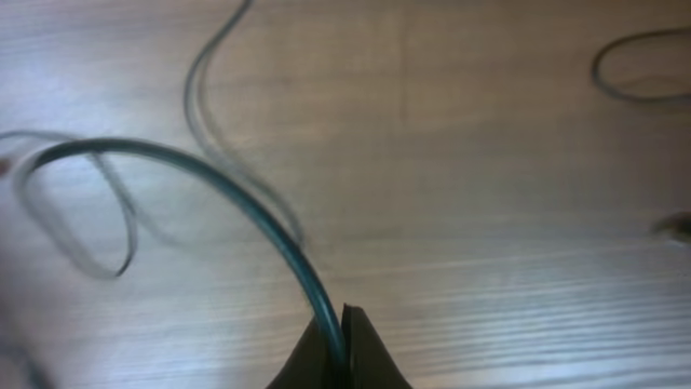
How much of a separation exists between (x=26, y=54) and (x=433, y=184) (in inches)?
14.44

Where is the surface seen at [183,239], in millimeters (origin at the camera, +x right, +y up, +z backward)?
(-142, -41, -312)

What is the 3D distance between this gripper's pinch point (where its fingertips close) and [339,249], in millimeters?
217

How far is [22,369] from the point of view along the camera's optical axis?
0.326 m

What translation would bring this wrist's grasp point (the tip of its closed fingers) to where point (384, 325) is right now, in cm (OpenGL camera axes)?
(3.9, -8.6, -22.4)

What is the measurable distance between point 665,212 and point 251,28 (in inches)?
15.50

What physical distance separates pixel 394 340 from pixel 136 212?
260 mm

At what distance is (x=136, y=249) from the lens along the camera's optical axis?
0.313 m

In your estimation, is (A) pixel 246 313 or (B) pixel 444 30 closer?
(B) pixel 444 30

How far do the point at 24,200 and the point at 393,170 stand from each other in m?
0.330

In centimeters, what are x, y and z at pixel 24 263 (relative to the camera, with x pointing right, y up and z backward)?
(-28.9, -6.3, -31.6)

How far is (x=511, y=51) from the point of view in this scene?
0.293 meters

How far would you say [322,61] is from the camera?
29.5 cm

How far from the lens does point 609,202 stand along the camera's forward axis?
0.305m

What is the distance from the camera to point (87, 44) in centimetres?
29.6

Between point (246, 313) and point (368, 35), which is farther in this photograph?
point (246, 313)

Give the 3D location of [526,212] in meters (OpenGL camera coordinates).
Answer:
(0.162, -0.017, -0.307)

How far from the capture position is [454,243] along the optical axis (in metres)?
0.310

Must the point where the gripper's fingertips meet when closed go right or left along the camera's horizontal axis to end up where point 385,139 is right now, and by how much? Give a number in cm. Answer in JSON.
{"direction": "right", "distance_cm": 3.8}

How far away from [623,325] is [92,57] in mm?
527

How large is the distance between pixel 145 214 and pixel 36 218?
10.0 cm

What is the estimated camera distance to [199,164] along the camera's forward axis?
30.5cm

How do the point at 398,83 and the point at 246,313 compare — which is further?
the point at 246,313

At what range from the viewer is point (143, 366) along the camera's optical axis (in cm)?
32.5

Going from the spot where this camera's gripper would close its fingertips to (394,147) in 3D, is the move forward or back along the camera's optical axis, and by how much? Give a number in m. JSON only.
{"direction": "forward", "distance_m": 0.207}
